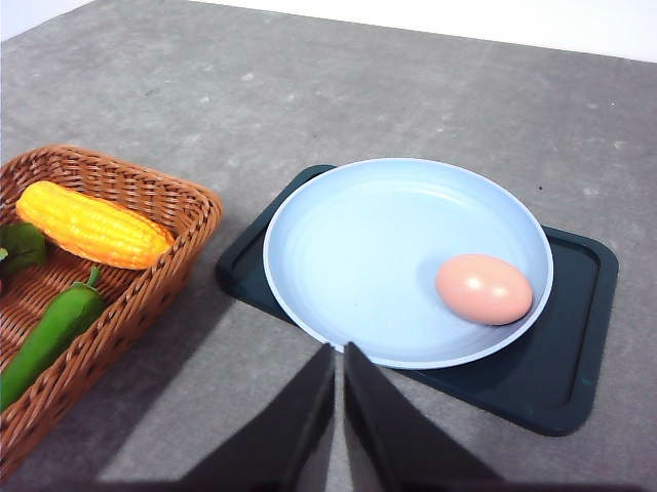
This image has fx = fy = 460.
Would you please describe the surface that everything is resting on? A flat, speckled grey surface
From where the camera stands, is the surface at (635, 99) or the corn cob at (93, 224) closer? the corn cob at (93, 224)
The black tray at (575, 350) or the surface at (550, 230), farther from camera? the surface at (550, 230)
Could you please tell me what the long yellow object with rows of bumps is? An ear of corn
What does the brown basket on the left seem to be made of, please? Woven wicker
